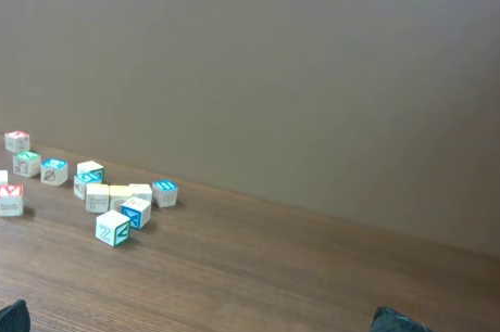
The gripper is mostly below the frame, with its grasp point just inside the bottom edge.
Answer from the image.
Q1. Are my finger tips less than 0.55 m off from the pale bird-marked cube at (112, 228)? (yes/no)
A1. yes

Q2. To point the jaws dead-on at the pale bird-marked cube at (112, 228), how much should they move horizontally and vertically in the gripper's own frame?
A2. left: 0.106 m; down: 0.140 m

